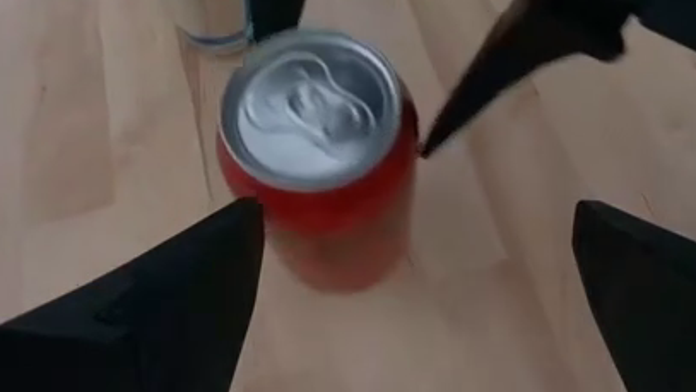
* **fingertip-to-red can at (315, 154) lateral offset:** left 30mm
* **forward reach from fingertips to the red can at (315, 154):** 50mm
